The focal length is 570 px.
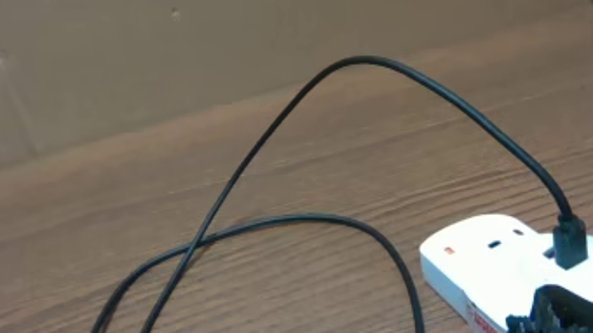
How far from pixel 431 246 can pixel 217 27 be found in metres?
0.358

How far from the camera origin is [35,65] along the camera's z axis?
0.576 metres

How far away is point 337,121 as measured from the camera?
22.09 inches

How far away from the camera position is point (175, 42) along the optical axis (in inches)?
23.46

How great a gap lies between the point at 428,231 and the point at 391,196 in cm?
5.1

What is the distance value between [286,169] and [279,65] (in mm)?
175

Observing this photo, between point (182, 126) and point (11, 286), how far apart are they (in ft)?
0.820

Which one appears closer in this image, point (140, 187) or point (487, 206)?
point (487, 206)

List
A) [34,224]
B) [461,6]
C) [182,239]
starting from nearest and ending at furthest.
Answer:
[182,239] < [34,224] < [461,6]

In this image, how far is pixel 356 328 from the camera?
339 millimetres

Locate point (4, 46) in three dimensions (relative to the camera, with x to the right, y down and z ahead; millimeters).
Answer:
(-305, -125, 560)

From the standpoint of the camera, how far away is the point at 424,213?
41.6 centimetres

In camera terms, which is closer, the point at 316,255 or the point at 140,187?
the point at 316,255

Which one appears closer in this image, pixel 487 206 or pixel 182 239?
pixel 487 206

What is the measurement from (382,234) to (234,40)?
11.90 inches

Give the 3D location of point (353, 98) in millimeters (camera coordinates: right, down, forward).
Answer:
(58, -72, 596)

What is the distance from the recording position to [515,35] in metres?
0.652

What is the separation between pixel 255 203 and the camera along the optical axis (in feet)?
1.526

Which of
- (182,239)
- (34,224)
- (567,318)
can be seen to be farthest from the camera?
(34,224)

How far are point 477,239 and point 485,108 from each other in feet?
0.712

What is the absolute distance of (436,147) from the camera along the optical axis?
48.7 centimetres

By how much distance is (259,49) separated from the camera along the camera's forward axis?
2.029 feet

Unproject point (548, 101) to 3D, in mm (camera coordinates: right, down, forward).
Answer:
(222, -58, 514)
